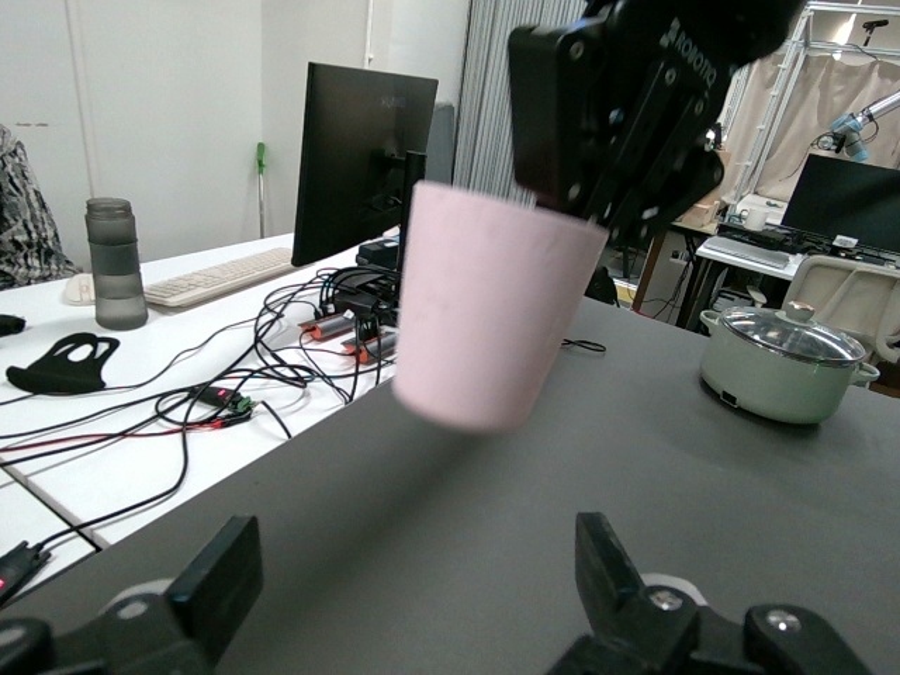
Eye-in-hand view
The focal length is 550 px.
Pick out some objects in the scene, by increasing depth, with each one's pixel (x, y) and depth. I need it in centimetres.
- black plastic part: [56, 373], 78.1 cm
- black plastic part: [9, 324], 85.3 cm
- gray water bottle: [116, 269], 89.5 cm
- black computer monitor: [360, 127], 94.8 cm
- white computer mouse: [79, 290], 100.3 cm
- white keyboard: [203, 284], 110.1 cm
- beige chair: [857, 298], 179.9 cm
- white keyboard: [775, 259], 218.8 cm
- black computer monitor: [831, 197], 227.0 cm
- white mug: [753, 220], 244.7 cm

